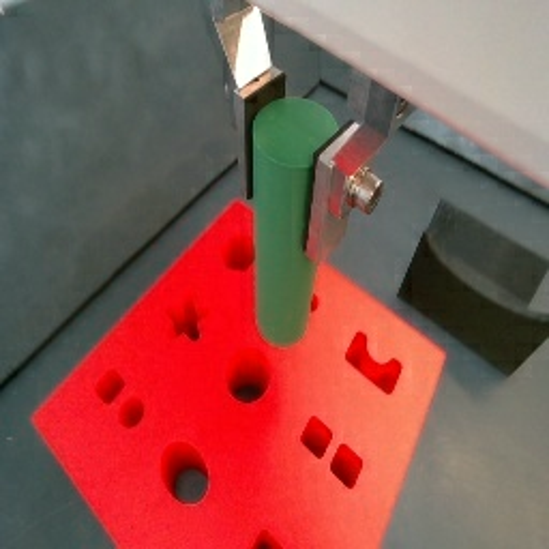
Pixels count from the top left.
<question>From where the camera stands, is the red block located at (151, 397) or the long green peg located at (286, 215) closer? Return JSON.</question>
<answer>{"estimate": "long green peg"}</answer>
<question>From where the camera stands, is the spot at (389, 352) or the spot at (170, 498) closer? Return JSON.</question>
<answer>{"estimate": "spot at (170, 498)"}</answer>
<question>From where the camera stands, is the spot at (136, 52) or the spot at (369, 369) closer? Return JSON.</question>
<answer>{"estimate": "spot at (369, 369)"}</answer>
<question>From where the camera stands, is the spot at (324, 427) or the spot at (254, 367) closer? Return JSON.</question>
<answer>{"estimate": "spot at (324, 427)"}</answer>
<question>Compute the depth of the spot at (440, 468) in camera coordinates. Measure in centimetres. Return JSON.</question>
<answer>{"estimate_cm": 28.1}</answer>
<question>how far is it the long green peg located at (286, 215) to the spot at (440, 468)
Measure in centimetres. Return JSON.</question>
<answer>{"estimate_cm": 24.7}</answer>
